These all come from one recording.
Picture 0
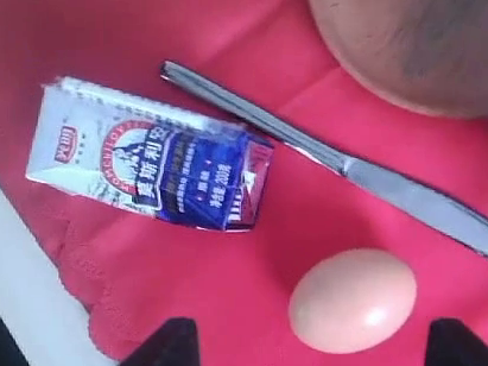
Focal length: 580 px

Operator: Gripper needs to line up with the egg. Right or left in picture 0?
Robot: Right
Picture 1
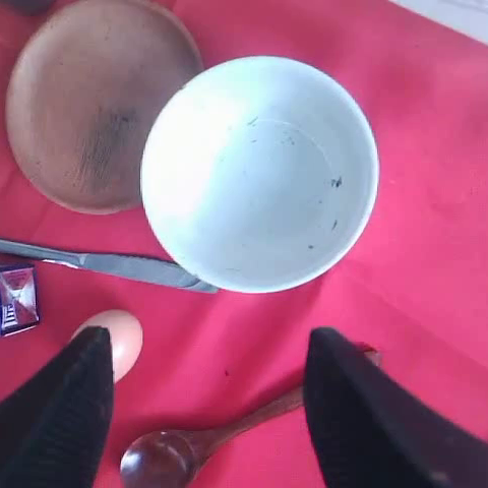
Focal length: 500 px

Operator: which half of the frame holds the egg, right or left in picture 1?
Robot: Left
